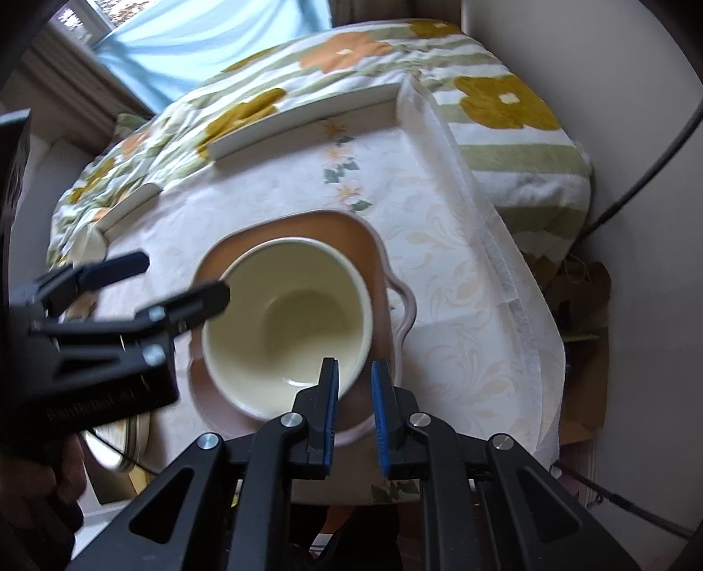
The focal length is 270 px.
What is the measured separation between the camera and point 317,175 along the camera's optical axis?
25.0cm

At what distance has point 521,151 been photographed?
1.282 feet

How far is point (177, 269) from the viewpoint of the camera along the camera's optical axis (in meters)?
0.26

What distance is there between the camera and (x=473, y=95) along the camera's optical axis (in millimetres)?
457

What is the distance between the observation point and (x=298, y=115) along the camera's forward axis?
257 millimetres

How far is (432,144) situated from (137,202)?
40.7 cm

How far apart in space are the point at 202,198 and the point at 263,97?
52.4 cm

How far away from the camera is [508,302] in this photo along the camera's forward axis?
0.16 m

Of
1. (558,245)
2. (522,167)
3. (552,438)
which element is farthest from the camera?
(558,245)

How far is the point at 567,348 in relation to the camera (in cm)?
58.8

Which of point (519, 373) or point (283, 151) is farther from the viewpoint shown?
point (283, 151)

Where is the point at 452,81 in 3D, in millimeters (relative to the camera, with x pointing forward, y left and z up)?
(486, -240, 494)

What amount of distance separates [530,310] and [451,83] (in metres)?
0.62

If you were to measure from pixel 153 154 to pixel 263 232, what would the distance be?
0.89 m

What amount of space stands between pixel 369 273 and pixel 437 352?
7.9cm

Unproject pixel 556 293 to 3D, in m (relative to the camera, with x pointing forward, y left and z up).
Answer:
(0.578, -0.547, -0.014)

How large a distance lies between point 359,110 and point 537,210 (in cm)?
36.2

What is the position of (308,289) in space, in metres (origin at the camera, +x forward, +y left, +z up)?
(0.163, 0.026, -0.002)

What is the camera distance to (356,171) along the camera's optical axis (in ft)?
0.79

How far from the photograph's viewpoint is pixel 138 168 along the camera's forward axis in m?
0.66

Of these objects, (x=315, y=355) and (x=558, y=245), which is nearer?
(x=315, y=355)

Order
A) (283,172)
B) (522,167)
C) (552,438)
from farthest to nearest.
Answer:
(522,167) → (283,172) → (552,438)

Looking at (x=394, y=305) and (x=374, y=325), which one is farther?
(x=394, y=305)
